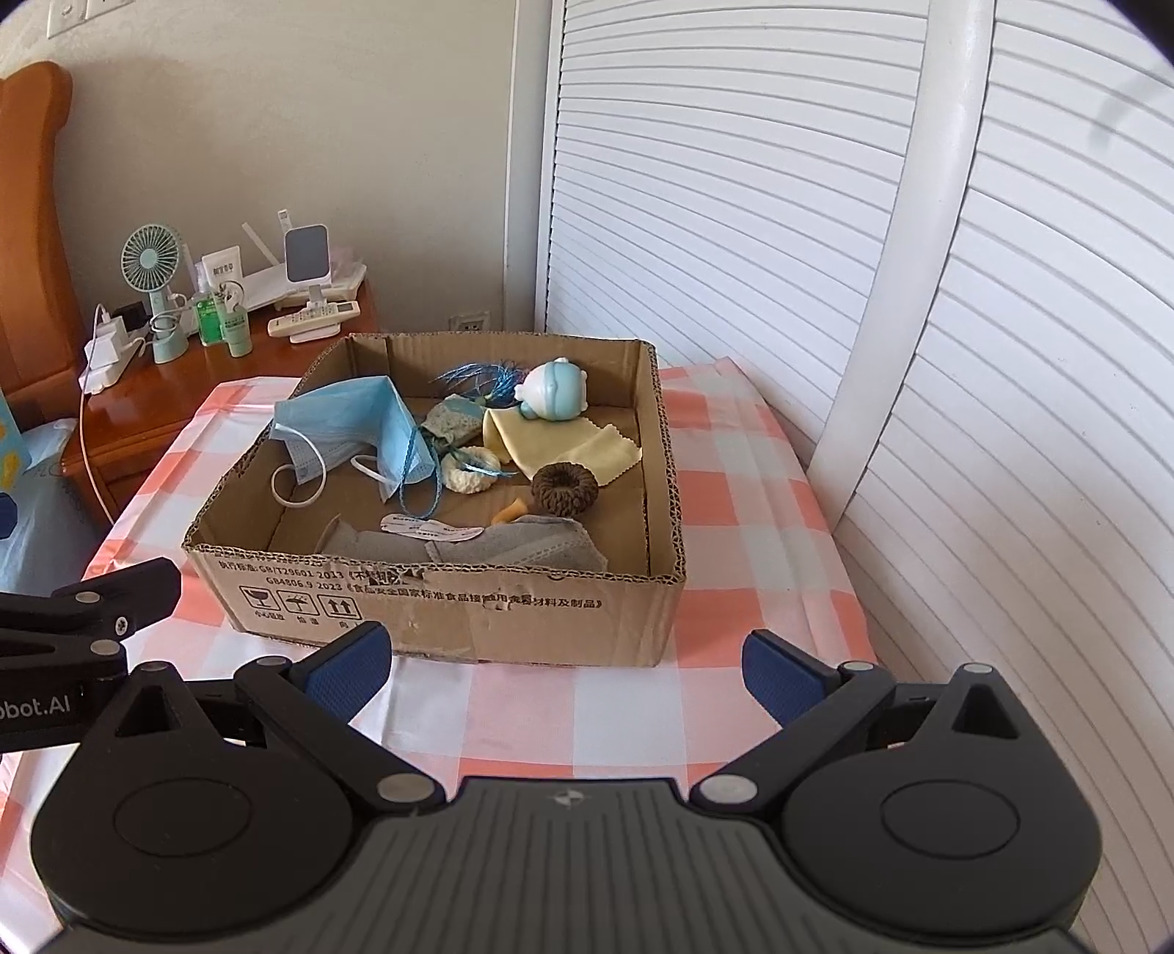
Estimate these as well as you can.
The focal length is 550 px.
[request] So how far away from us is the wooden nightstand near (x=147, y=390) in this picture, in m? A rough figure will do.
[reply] About 0.58 meters from the camera.
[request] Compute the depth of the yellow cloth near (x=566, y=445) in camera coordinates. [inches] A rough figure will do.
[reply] The camera is 16 inches from the yellow cloth near (x=566, y=445).
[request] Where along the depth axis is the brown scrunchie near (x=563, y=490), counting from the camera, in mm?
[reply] About 331 millimeters.
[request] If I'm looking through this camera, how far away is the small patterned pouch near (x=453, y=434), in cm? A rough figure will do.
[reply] It's about 37 centimeters away.
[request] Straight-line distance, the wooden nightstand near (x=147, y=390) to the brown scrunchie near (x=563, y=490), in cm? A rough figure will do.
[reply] approx 65 centimeters
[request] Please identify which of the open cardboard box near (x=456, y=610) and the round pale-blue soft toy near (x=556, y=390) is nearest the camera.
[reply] Closer: the open cardboard box
